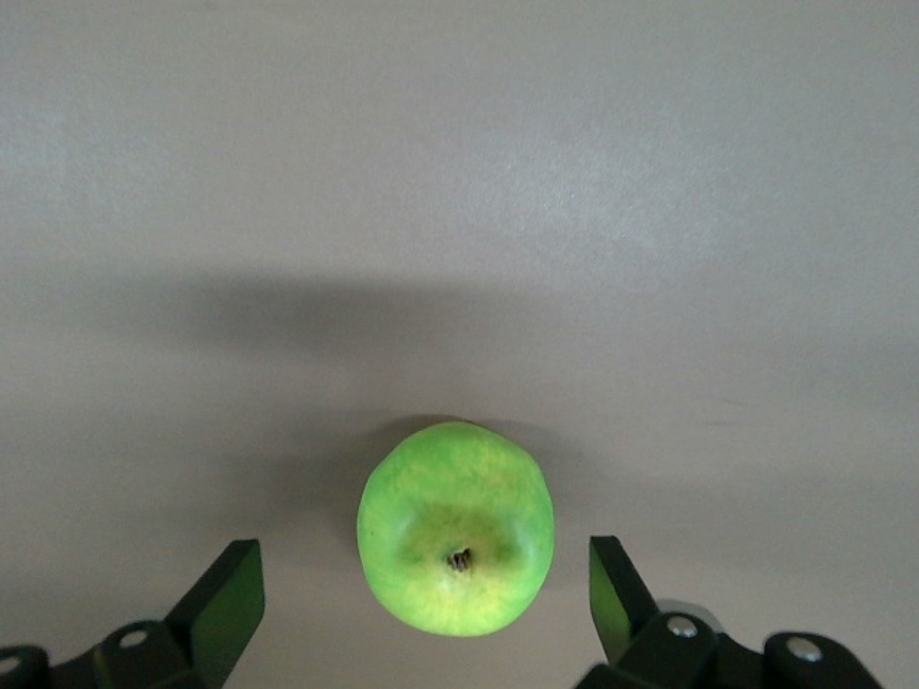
The apple is at a depth of 19 cm.
